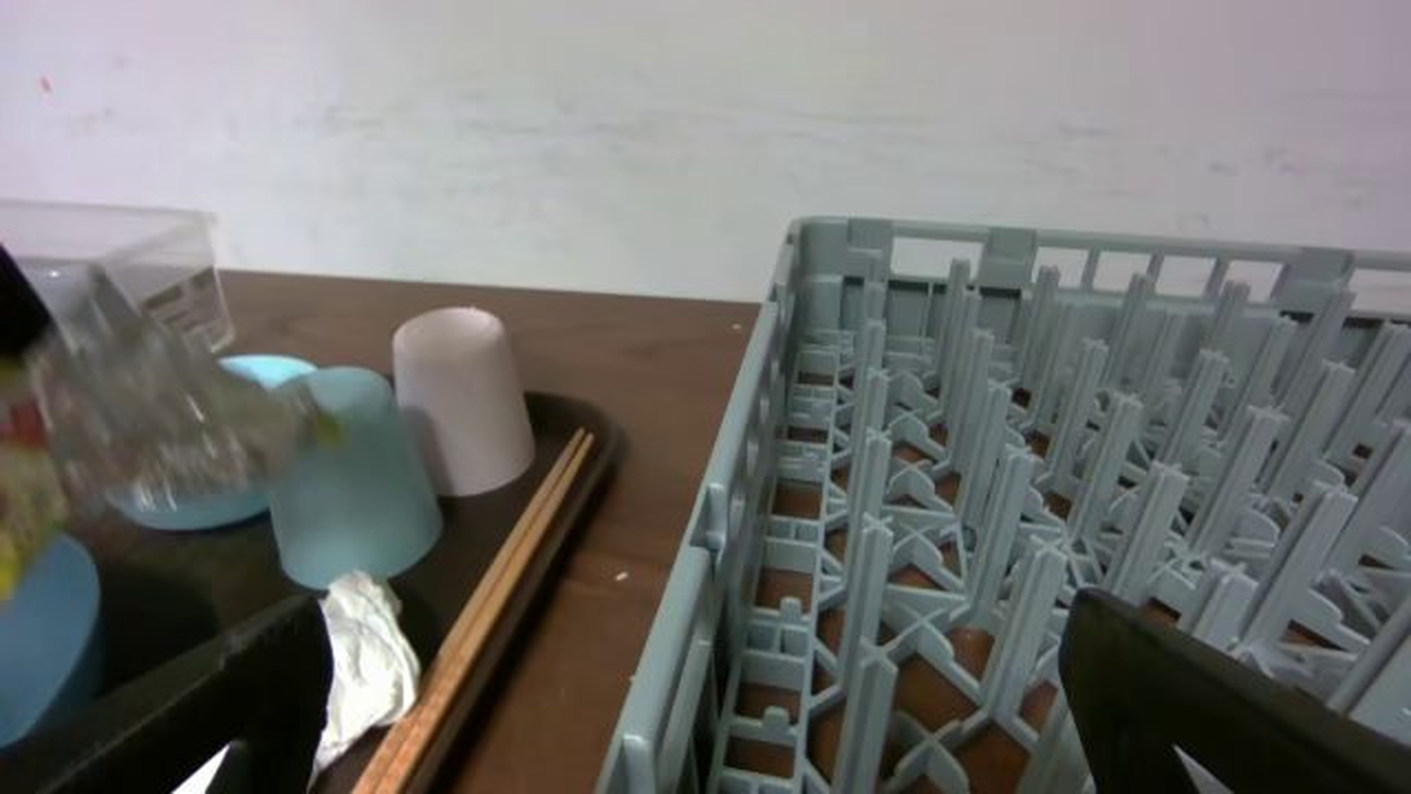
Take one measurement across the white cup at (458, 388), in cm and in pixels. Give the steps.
Actual size ≈ 9.9 cm
Edges: (438, 312), (485, 491)
Size in pixels = √((485 − 438)² + (491 − 312)²) = 185 px
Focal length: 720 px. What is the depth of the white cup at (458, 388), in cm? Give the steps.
Distance = focal length × actual size ÷ size in pixels = 720 × 9.9 ÷ 185 = 38.5 cm
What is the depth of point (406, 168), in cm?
61.8
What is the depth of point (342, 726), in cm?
25.0
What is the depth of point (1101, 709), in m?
0.09
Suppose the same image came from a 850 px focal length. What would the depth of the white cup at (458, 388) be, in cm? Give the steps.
Distance = focal length × actual size ÷ size in pixels = 850 × 9.9 ÷ 185 = 45.5 cm
